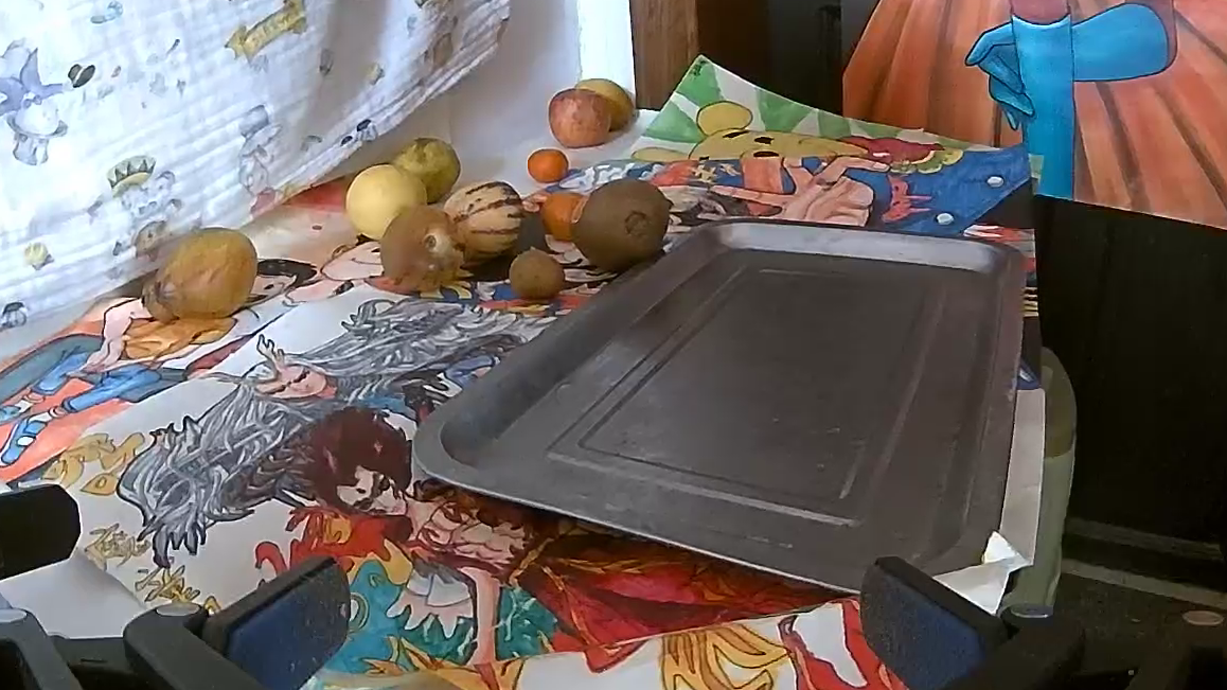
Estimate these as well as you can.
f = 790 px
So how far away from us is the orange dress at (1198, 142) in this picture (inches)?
About 27.9 inches.
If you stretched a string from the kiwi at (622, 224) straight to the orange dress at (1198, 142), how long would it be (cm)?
About 76.6 centimetres.
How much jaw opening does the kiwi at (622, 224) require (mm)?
About 49 millimetres.
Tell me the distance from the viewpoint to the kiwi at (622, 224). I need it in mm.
About 430 millimetres.
